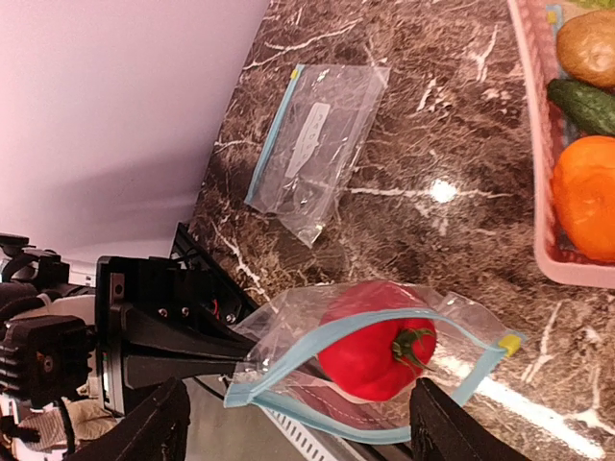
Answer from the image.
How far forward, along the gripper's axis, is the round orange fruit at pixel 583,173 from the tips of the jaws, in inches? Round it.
3 inches from the fingertips.

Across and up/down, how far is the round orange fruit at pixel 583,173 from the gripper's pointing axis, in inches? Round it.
It's 7 inches to the right and 2 inches up.

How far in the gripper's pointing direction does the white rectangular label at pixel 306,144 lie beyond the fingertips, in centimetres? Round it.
About 36 centimetres.

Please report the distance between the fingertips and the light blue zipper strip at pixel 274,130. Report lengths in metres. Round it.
I estimate 0.43 metres.

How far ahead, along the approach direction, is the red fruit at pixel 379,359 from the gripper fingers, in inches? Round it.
Still 2 inches.

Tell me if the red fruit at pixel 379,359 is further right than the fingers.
Yes.

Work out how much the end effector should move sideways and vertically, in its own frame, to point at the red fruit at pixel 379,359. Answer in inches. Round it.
To line the gripper up with the red fruit at pixel 379,359 in its own frame, it should move 2 inches to the right and 2 inches down.

